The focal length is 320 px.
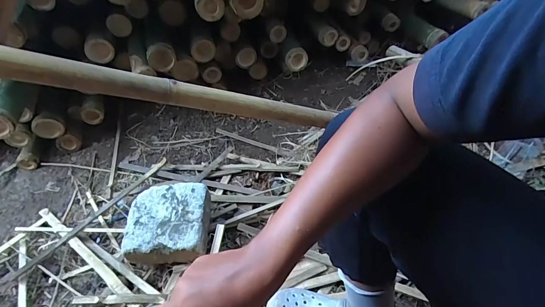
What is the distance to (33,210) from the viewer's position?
99.1 cm

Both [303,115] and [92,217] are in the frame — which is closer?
[303,115]

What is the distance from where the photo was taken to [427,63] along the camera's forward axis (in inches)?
11.77

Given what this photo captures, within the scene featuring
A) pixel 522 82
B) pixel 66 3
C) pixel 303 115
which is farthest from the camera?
pixel 66 3

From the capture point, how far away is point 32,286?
81.8cm

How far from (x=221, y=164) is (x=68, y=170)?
55.0 centimetres

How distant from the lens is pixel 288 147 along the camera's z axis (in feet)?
3.474

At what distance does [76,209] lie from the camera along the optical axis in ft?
3.228

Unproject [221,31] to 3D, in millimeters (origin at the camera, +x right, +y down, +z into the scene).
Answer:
(-185, -441, 1150)

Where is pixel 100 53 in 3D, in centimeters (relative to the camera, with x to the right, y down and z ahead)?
(-57.5, -33.3, 106.0)

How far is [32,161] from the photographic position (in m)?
1.090

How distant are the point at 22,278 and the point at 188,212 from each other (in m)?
0.462

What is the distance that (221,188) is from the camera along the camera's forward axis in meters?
0.976

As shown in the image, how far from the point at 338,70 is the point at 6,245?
4.136ft

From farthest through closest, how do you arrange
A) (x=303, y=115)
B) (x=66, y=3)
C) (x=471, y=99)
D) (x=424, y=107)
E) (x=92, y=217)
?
1. (x=66, y=3)
2. (x=92, y=217)
3. (x=303, y=115)
4. (x=424, y=107)
5. (x=471, y=99)

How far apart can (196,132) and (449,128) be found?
97.7 centimetres

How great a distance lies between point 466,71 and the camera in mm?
255

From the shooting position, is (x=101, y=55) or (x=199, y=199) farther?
(x=101, y=55)

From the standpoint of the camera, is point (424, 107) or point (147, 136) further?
point (147, 136)

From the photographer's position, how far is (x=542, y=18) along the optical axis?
19.7 centimetres

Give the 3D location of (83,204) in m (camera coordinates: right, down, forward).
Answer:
(-0.592, 0.159, 0.992)

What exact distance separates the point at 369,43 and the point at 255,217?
85.3 cm

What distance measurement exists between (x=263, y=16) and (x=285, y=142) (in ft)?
1.485
